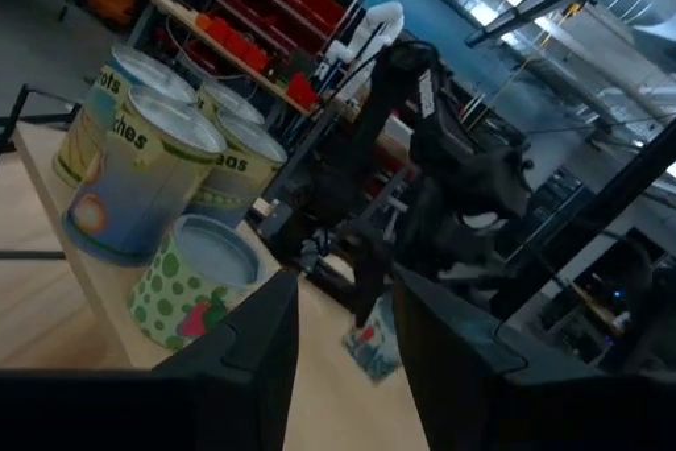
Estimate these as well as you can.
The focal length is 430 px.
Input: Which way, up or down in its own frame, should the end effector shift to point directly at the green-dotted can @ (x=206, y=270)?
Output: down
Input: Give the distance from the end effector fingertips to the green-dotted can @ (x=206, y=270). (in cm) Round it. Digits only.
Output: 15
